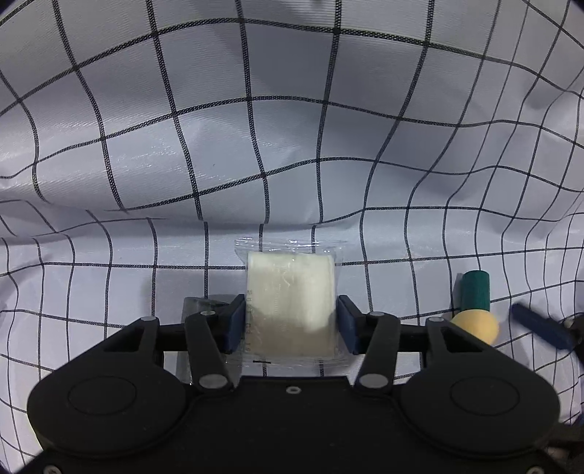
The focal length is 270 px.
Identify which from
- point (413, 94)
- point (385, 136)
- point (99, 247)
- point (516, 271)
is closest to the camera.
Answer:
point (413, 94)

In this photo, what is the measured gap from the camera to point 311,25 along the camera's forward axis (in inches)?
3.19

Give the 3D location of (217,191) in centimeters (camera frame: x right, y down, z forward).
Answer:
(-3.9, -2.3, 13.1)

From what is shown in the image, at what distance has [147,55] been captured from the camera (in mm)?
78

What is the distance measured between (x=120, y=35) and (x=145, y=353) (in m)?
0.114

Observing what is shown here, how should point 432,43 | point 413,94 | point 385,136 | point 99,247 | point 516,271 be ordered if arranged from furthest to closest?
point 516,271 → point 99,247 → point 385,136 → point 413,94 → point 432,43

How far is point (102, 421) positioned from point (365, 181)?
0.169 meters

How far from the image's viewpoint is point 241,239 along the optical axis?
0.172 m

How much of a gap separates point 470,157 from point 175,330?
0.190 meters

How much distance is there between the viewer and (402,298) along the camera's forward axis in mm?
174

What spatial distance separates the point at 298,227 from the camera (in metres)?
0.172

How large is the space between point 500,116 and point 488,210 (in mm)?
96

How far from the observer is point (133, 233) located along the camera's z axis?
0.159m

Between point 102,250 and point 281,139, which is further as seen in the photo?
point 102,250

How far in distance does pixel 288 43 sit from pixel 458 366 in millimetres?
124

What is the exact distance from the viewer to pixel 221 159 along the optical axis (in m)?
0.119

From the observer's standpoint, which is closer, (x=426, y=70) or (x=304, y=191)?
(x=426, y=70)

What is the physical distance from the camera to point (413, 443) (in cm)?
3.9

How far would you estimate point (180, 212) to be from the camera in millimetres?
143

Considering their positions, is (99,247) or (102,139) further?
(99,247)

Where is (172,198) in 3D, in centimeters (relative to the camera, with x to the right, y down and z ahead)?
(-6.3, -2.0, 12.8)

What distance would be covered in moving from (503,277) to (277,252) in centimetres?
20.1

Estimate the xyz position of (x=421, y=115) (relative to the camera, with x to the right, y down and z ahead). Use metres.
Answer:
(0.065, -0.063, 0.120)
